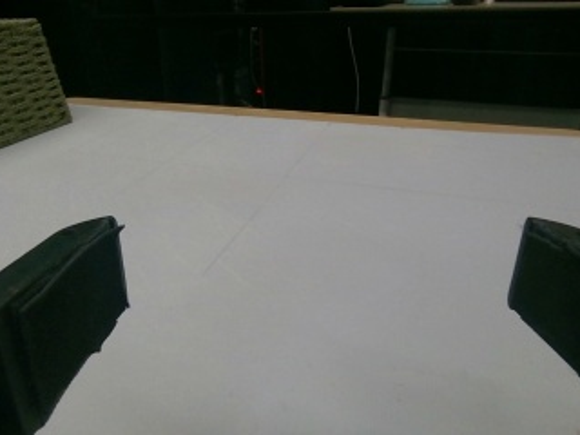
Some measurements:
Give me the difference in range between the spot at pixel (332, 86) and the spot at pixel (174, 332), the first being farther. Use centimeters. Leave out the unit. 158.3
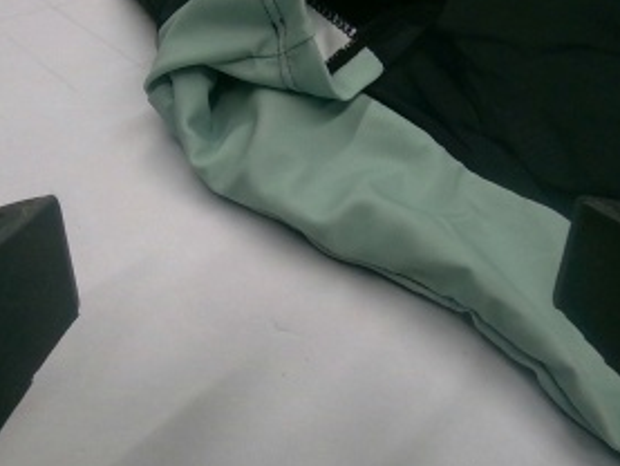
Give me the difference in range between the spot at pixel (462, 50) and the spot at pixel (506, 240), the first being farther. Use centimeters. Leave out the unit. 7.3
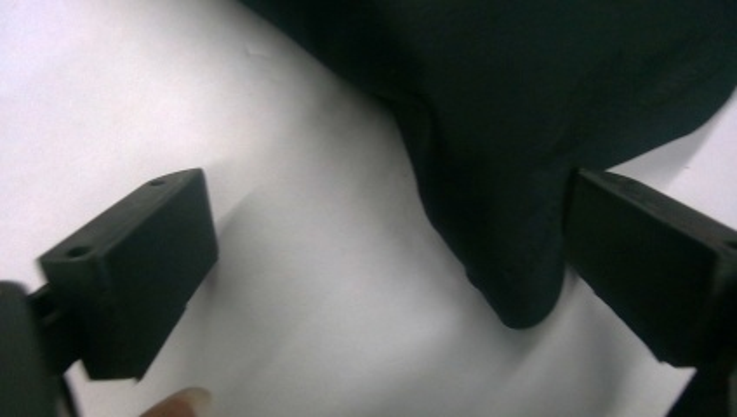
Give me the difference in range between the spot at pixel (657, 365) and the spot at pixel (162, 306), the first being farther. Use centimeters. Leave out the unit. 2.4
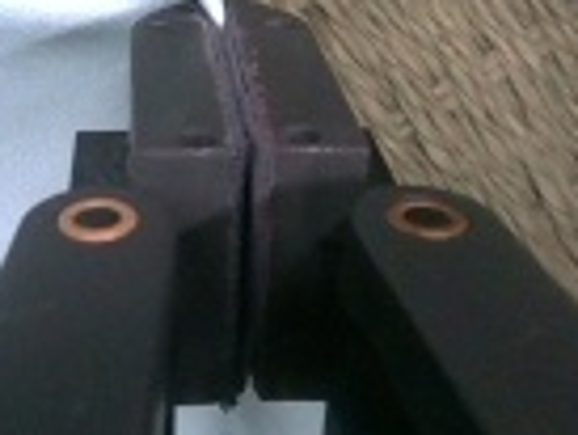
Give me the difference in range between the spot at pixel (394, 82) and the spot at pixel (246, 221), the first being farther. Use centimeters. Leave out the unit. 7.2
